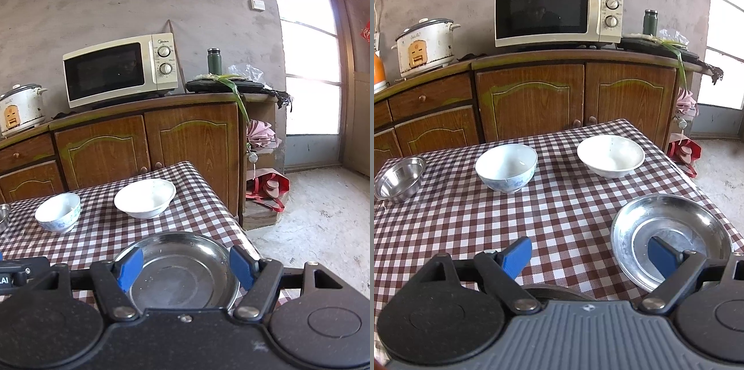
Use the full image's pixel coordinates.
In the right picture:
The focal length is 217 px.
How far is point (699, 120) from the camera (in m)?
1.671
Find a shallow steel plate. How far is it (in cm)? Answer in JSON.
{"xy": [679, 221], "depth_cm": 37.2}
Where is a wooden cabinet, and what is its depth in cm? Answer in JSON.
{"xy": [533, 99], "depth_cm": 67.0}
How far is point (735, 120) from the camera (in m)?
1.760
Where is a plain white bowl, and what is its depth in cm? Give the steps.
Position in the image: (610, 154)
Edges: (578, 156), (645, 156)
Apparent size = 645 - 578 = 67 px
Real size ≈ 14.7 cm
Distance from the camera = focal length * real size / apparent size = 217 * 14.7 / 67 = 47.6 cm
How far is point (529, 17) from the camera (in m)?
0.544
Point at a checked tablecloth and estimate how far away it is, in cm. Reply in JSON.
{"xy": [562, 212], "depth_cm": 39.1}
